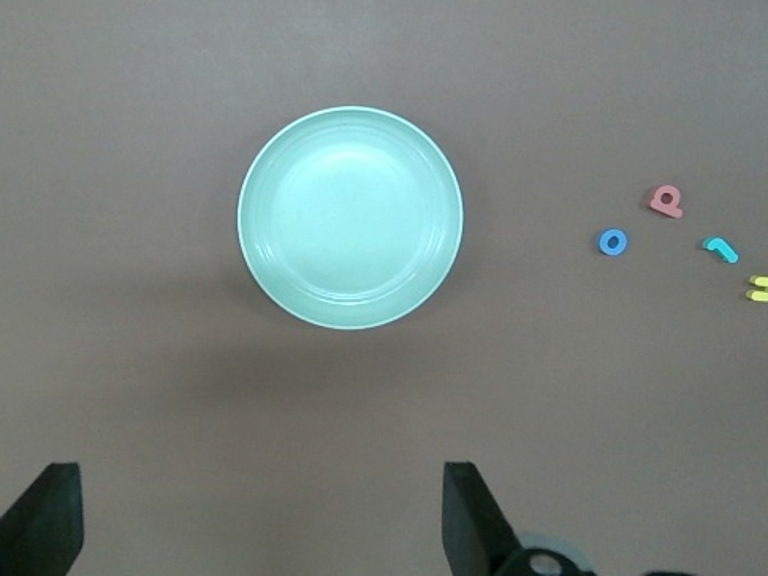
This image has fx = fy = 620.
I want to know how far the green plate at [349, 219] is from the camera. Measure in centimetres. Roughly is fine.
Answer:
Approx. 56 cm
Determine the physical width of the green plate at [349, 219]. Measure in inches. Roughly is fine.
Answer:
Approx. 8 in
